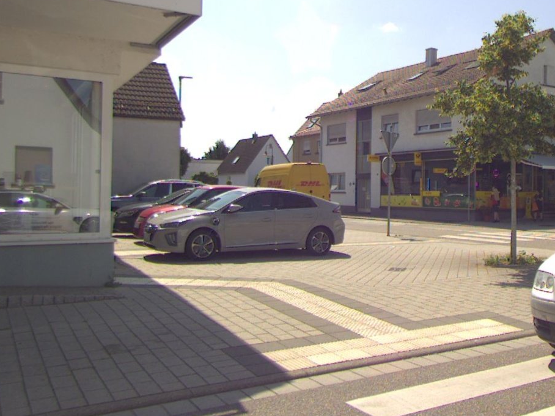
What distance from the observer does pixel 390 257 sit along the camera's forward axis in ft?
41.1

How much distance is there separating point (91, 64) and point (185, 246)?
4307 millimetres

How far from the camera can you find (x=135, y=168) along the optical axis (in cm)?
2243

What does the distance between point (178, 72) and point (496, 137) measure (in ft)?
66.0

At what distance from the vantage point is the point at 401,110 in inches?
1367

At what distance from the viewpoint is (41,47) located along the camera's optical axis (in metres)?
8.87

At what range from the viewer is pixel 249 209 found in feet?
42.5

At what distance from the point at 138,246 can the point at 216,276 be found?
474cm

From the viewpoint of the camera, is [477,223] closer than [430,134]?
Yes

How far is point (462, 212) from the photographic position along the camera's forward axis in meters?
30.3

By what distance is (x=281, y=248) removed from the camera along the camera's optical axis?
14.1 meters

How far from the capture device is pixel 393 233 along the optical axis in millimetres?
19354

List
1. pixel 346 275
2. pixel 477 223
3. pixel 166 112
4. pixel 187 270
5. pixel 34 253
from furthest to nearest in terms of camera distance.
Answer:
pixel 477 223
pixel 166 112
pixel 187 270
pixel 346 275
pixel 34 253

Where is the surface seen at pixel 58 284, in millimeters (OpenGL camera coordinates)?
(-2979, -1011, -8985)

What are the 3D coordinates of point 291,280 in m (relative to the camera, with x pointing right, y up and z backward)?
(0.24, -1.09, -9.65)

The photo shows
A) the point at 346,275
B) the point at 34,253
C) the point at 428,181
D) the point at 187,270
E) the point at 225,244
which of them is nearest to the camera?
the point at 34,253

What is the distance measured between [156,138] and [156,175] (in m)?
1.28

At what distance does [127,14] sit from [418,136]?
89.4 ft

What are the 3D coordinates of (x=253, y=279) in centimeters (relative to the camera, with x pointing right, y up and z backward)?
(-34, -105, -945)

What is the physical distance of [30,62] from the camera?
891 centimetres

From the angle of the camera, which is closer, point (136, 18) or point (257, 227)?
point (136, 18)

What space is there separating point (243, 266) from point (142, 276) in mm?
1741

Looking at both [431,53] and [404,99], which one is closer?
[404,99]
